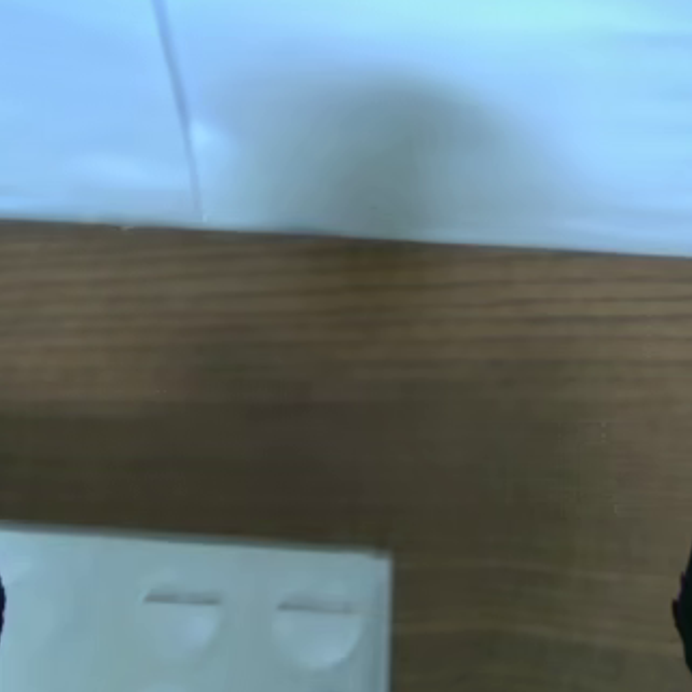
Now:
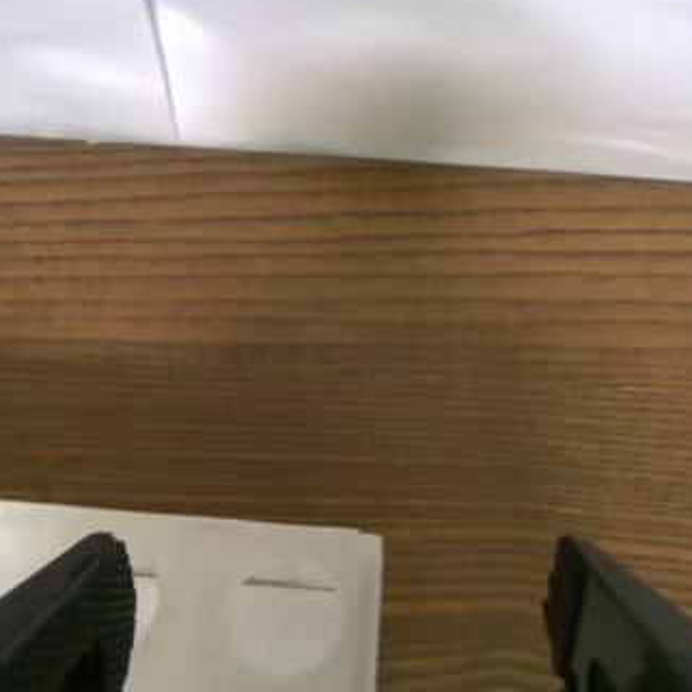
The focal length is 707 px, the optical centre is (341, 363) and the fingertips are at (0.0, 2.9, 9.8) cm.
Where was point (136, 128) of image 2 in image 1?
[165, 215]
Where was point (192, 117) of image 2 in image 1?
[214, 206]
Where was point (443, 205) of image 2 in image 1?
[430, 279]
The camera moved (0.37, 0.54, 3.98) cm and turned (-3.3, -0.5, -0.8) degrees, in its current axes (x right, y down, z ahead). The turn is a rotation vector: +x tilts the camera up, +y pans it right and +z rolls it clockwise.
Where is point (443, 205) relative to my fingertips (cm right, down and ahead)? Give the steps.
In image 1: (430, 279)
Lens distortion: small
Without the rotation = (430, 279) rotated by (3.3, 0.5, 0.8) degrees = (439, 239)
Disparity in y = 239 − 205 = 34 px
Pixels from centre = 239 − 363 = -124 px
Depth = (focal length × move down − pixels from centre × move ahead) / disparity = (707 × 0.54 − (-124) × 3.98) / 34 = (381.78 − (-493.52)) / 34 = 875.3 / 34 = 25.7 cm
Right of the camera = (x − centre x) × depth / focal length = (443 − 341) × 25.7 / 707 = 3.7 cm
Down from the camera = (y − centre y) × depth / focal length = (205 − 363) × 25.7 / 707 = -5.7 cm
Offset = (right, down, depth) − fingertips = (3.7, -5.7, 25.7) − (0.0, 2.9, 9.8) = (3.7, -8.6, 15.9) cm
Is that point where the fingertips would close? no
